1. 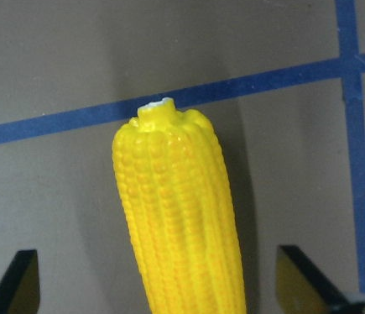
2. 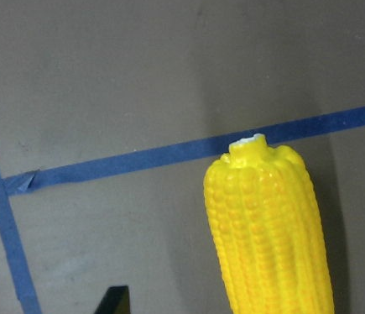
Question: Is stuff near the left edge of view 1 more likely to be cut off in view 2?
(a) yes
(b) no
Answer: b

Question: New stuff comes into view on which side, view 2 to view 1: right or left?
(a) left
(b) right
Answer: b

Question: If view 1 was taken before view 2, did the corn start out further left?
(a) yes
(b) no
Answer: a

